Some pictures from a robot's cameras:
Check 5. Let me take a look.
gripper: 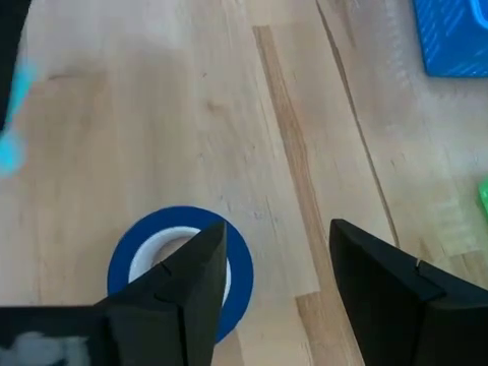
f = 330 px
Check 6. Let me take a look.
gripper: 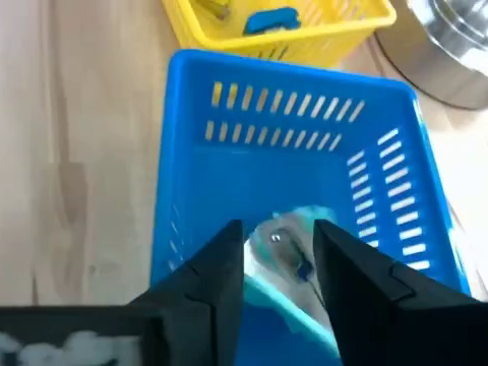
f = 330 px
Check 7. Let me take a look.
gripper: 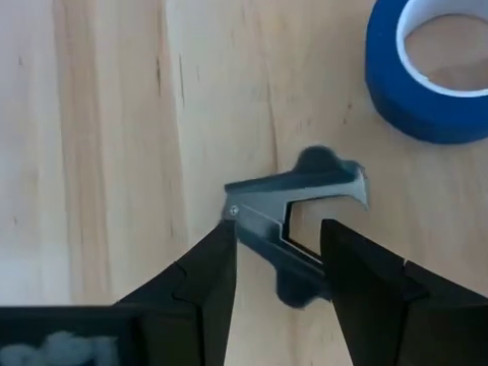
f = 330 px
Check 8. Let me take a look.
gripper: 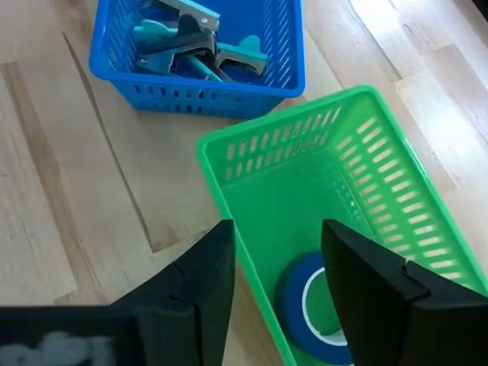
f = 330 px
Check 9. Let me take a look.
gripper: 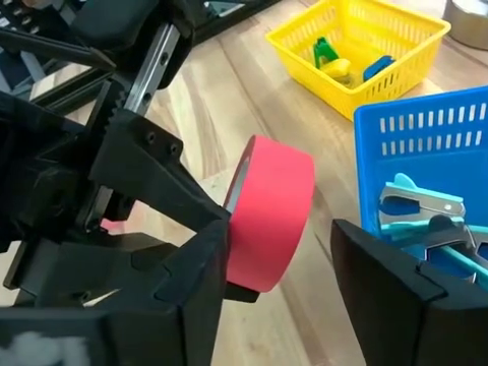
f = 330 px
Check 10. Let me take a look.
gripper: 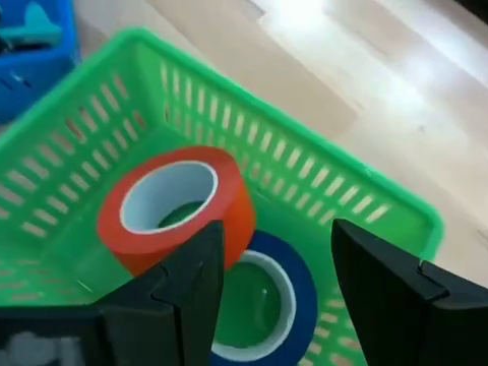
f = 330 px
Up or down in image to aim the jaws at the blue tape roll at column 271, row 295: down
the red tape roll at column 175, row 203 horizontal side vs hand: left
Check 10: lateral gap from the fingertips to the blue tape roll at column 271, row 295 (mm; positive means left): +2
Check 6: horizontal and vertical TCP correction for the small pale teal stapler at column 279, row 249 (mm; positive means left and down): (+0, +21)
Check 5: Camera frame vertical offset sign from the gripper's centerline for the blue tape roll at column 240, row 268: down
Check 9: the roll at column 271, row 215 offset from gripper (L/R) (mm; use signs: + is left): +5
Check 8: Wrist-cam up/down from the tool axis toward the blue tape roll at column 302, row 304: down
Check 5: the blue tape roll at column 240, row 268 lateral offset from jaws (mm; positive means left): +16
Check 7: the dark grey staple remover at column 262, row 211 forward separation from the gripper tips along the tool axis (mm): 15
